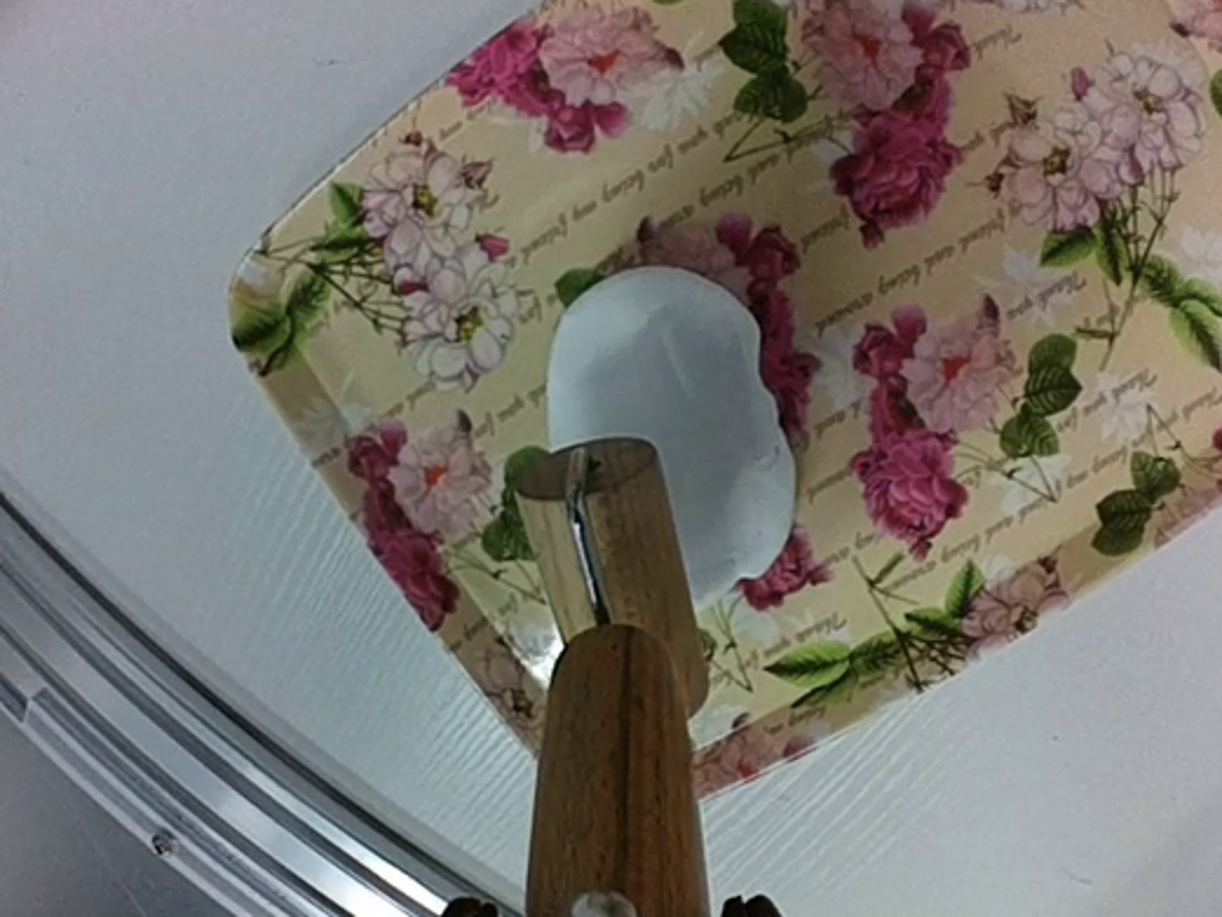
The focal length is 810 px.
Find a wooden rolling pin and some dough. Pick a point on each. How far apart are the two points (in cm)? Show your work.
Wooden rolling pin: at (615, 756), depth ≈ 10.7 cm
Dough: at (686, 404), depth ≈ 20.0 cm
Gap across the image ≈ 6.4 cm
Depth gap = 20.0 - 10.7 = 9.3 cm
Straight-line distance = √(gap across the image² + depth gap²) = √(6.4² + 9.3²) = 11.3 cm
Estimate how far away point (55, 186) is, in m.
0.23
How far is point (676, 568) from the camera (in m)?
0.16
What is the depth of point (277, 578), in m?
0.26
